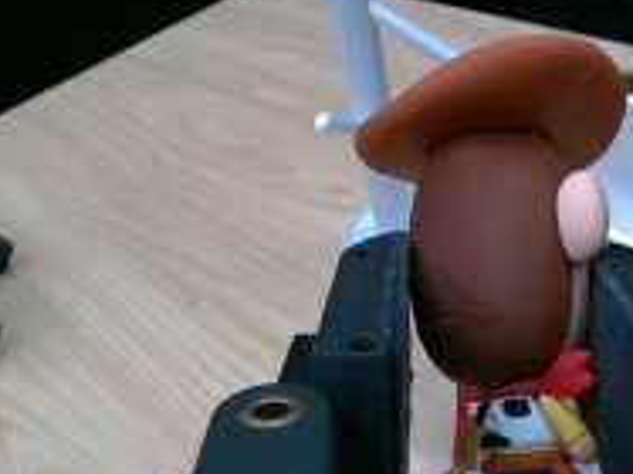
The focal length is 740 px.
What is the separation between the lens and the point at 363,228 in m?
0.401

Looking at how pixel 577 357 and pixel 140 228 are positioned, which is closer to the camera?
pixel 577 357

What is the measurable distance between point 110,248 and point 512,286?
1.328 feet

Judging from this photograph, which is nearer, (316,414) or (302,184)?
(316,414)

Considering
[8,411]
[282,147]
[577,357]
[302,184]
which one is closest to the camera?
[577,357]

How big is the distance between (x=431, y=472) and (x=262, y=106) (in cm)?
34.6

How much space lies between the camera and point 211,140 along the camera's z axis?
0.544 meters

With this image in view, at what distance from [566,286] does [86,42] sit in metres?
1.050

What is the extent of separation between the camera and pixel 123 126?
0.593 metres

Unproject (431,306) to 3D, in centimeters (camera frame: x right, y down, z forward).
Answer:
(1.6, 1.0, 10.0)

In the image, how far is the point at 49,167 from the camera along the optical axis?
569mm

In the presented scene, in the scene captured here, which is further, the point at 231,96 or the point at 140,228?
the point at 231,96

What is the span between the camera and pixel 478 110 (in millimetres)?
101

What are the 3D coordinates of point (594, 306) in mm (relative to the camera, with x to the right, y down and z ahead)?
(37, 9, 93)

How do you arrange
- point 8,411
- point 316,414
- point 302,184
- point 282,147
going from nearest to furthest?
point 316,414 < point 8,411 < point 302,184 < point 282,147

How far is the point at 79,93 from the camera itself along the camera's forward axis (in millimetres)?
658

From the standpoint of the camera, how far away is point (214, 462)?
65mm

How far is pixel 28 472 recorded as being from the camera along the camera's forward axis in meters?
0.348

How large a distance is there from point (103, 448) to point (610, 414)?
0.997 ft

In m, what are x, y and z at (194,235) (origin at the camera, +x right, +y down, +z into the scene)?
(-0.071, 0.000, 0.459)

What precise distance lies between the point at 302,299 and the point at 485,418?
301 mm

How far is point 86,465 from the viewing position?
0.342m
